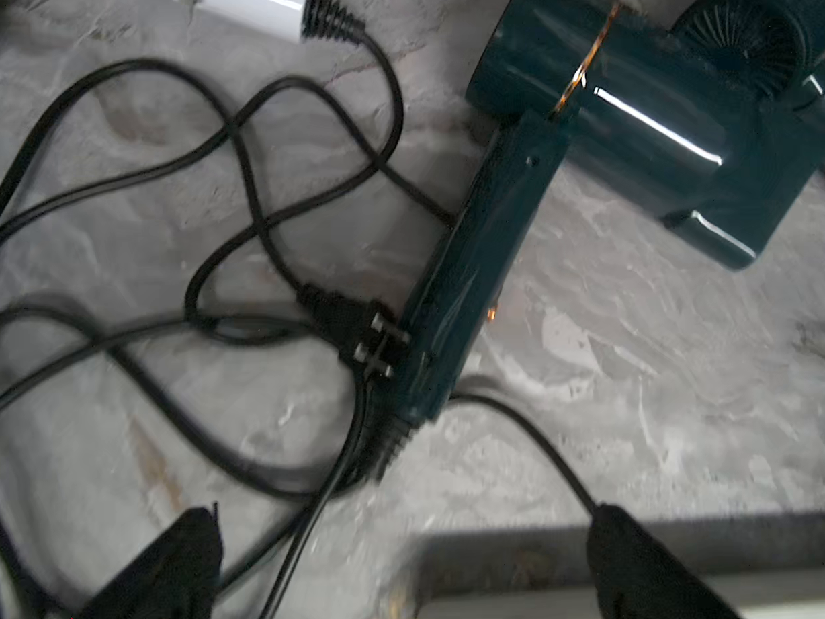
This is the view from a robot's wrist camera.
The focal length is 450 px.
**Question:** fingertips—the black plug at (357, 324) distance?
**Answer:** Approximately 87 mm.

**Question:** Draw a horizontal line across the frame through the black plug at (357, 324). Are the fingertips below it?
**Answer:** Yes.

